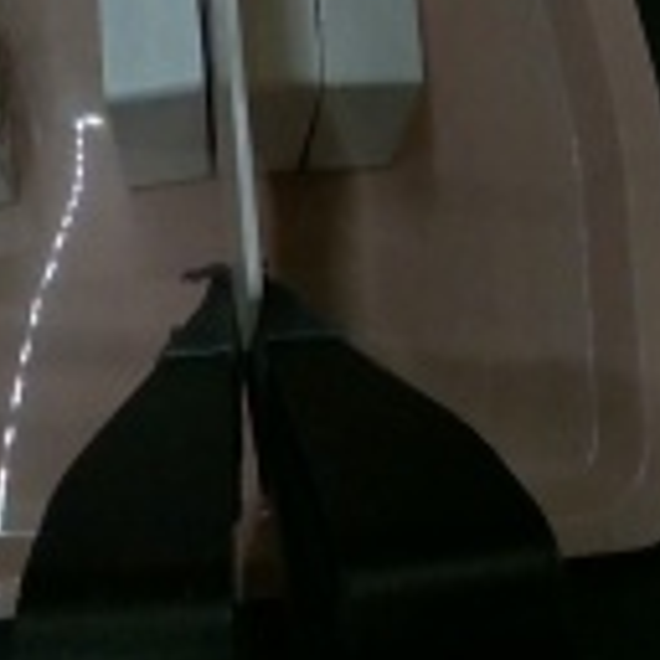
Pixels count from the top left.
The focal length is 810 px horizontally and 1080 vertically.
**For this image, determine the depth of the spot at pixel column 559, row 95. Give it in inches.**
Somewhere near 8.4 in.

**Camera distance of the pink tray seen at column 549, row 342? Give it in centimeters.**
That's 20.4 cm.

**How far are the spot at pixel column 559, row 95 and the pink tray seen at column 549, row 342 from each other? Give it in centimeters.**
I get 4.9 cm.

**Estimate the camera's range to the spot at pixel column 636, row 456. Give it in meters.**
The camera is 0.194 m from the spot at pixel column 636, row 456.

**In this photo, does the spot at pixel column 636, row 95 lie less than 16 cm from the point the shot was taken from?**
no

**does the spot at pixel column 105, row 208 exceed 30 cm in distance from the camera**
no

